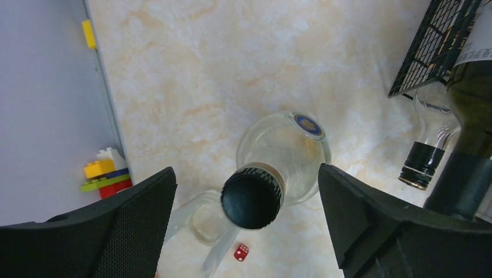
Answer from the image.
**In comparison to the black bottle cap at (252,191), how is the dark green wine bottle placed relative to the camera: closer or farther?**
farther

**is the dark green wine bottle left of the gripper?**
no

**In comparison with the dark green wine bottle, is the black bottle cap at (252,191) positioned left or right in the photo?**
left

